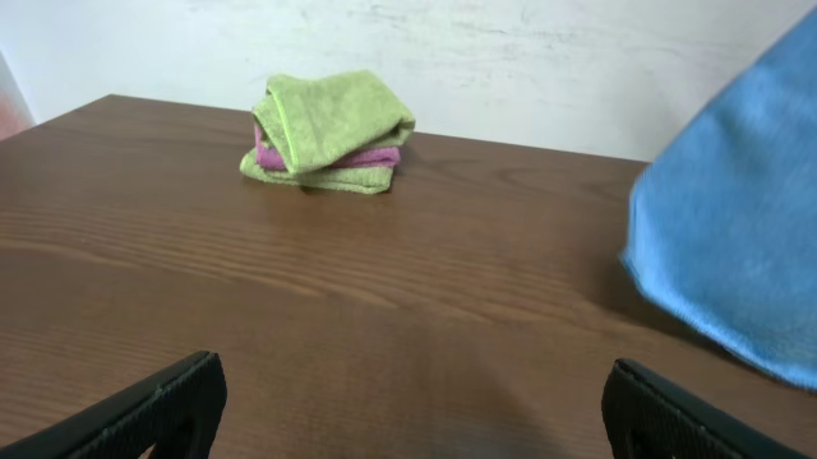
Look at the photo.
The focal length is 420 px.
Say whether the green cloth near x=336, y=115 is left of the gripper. Yes.
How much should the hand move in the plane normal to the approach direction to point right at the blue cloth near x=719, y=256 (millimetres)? 204 millimetres to the right / 64 millimetres down.
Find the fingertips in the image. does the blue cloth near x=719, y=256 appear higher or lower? Higher.
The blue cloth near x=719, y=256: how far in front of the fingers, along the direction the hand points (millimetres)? Approx. 167 millimetres.
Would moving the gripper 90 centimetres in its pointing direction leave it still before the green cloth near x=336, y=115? No.
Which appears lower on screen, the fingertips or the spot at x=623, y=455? The spot at x=623, y=455.
